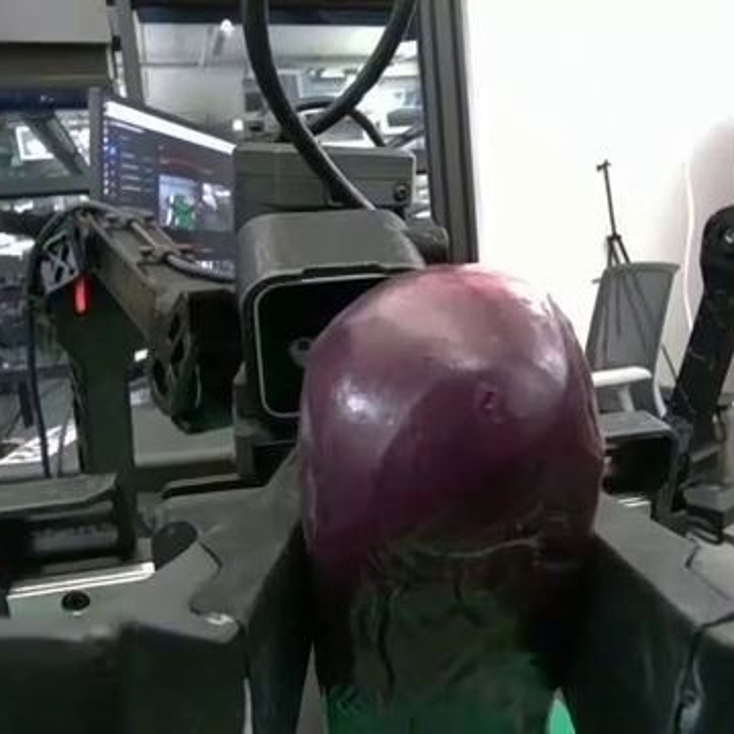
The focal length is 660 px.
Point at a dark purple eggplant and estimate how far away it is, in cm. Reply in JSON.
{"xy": [451, 441], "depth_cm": 7.3}
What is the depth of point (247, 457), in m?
0.194
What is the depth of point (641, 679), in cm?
7.9
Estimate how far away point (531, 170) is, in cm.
332.5
